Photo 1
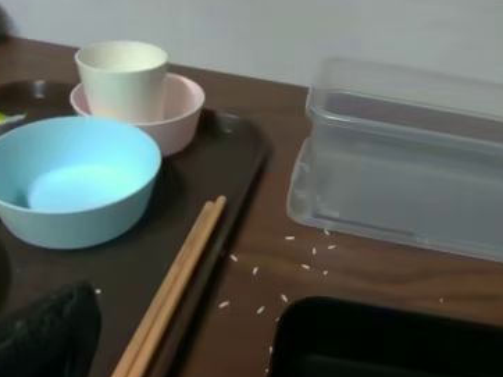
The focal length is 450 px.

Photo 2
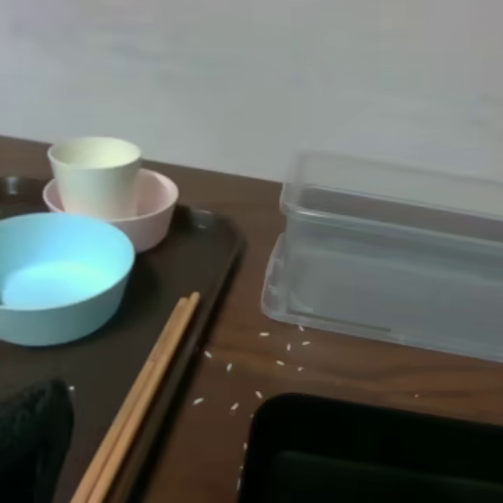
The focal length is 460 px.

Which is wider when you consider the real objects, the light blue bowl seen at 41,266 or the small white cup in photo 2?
The light blue bowl.
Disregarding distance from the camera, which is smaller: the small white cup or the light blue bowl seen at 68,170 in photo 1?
The small white cup.
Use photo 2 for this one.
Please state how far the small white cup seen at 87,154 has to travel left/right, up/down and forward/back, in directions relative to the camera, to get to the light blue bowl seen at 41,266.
Left: 16 mm, down: 99 mm and back: 47 mm.
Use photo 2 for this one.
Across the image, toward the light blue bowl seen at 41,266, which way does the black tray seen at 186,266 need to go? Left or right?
Left.
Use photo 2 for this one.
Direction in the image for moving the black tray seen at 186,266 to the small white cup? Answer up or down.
Up.
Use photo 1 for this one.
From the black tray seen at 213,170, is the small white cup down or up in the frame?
Up.
